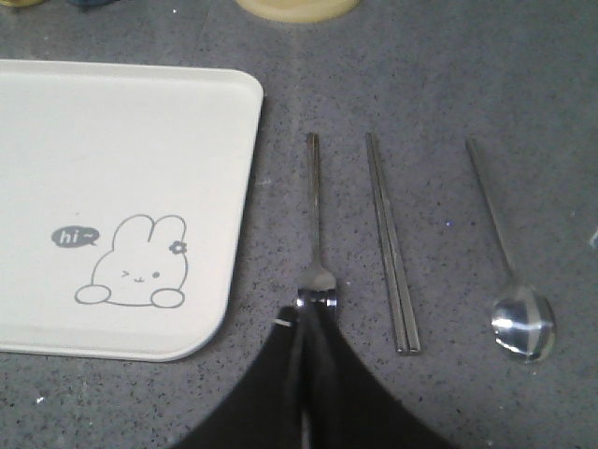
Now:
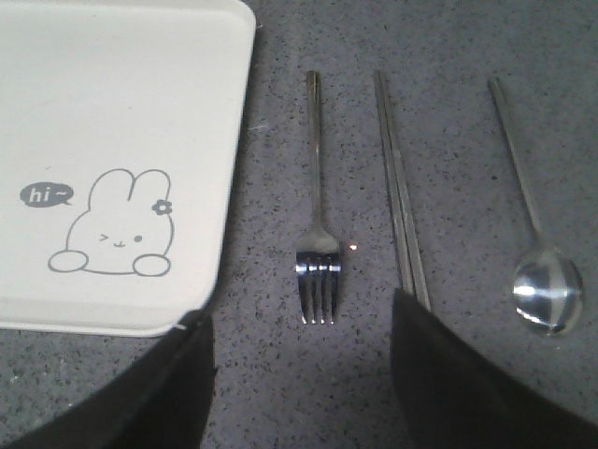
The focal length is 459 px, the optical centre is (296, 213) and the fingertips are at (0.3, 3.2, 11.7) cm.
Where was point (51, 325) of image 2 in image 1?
[76, 350]
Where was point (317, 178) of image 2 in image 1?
[316, 223]
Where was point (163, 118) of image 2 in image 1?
[180, 171]
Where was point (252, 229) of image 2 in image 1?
[258, 267]
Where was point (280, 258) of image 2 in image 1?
[283, 292]
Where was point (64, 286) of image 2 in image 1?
[88, 316]
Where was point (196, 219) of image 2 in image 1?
[208, 258]
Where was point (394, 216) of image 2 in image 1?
[385, 256]
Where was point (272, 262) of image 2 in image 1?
[275, 295]
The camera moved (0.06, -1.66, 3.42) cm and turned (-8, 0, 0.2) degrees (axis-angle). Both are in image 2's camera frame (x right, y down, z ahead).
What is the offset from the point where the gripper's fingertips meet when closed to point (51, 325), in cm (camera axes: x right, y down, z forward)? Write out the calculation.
Same point in image 1: (76, 350)
Lens distortion: small
Without the rotation = (76, 350) rotated by (8, 0, -0.2) degrees = (83, 283)
Shift in y = 283 - 325 = -42 px
Pixels from centre = 283 - 213 = 70 px
Depth = (focal length * move down - pixels from centre * move ahead) / shift = (459 * (-1.66) - 70 * 3.42) / (-42) = (-761.94 - 239.4) / (-42) = -1001.34 / (-42) = 23.8 cm
Right of the camera: about -12.5 cm
Down from the camera: about 5.7 cm
Offset = (right, down, depth) - fingertips = (-12.5, 5.7, 23.8) - (0.3, 3.2, 11.7) = (-12.8, 2.5, 12.1) cm
If I closed now, would that point be between the fingertips? no
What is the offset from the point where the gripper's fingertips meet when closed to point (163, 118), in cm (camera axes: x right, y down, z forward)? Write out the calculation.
Same point in image 1: (180, 171)
Lens distortion: small, but the point shifts too little to triangulate reliably
Depth: about 31.3 cm
Right of the camera = (x - centre x) * depth / focal length = (163 - 296) * 31.3 / 459 = -9.1 cm
Down from the camera = (y - centre y) * depth / focal length = (118 - 213) * 31.3 / 459 = -6.5 cm
Offset = (right, down, depth) - fingertips = (-9.1, -6.5, 31.3) - (0.3, 3.2, 11.7) = (-9.4, -9.7, 19.6) cm
If I closed now, would that point be between the fingertips? no
